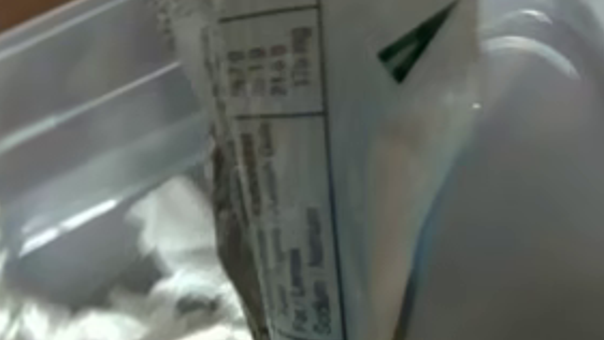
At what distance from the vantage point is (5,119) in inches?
8.34

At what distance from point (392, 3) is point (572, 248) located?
18.0cm

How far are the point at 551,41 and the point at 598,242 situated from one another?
68mm

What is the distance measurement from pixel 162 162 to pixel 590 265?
0.466 ft

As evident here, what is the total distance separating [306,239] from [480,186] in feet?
0.562

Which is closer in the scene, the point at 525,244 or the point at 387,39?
the point at 387,39

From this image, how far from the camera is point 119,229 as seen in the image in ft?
0.741

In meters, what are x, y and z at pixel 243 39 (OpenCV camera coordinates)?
(-0.005, -0.012, 0.065)

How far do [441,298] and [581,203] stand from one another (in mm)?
56

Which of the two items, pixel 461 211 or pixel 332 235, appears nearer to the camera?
pixel 332 235

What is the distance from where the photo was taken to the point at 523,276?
0.221 m

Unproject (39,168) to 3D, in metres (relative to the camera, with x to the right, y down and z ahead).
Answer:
(-0.082, 0.000, 0.221)

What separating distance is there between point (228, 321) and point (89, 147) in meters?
0.070

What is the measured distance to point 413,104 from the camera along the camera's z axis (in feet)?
0.224

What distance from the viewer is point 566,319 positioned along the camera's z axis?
0.714ft

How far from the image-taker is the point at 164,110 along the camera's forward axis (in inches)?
8.81

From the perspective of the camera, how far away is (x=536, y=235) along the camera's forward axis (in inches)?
8.82

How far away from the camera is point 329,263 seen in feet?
0.223

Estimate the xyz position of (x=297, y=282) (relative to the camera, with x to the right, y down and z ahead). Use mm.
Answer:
(0, 11, 69)

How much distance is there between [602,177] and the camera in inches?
8.89
